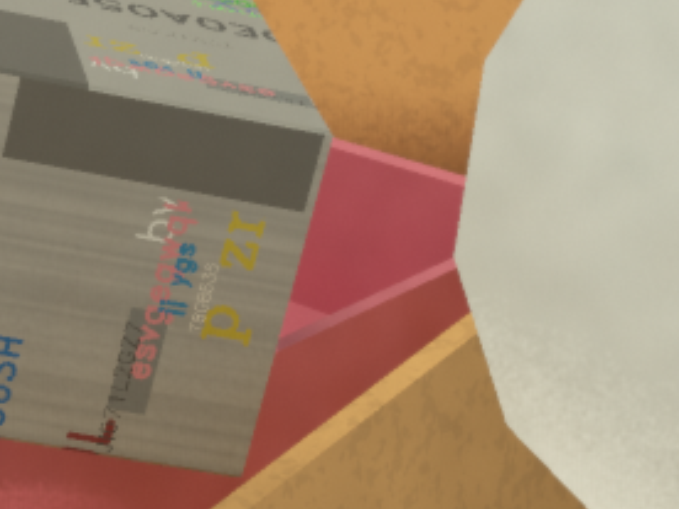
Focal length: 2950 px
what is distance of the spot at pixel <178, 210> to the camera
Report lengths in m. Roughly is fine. roughly 0.52 m
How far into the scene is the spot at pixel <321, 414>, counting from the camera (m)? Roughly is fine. roughly 0.60 m
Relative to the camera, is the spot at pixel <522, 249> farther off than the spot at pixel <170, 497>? no
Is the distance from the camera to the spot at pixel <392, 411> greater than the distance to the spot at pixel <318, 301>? no
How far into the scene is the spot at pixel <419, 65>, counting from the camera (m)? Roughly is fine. roughly 0.73 m
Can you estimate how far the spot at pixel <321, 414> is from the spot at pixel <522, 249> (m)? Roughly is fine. roughly 0.32 m
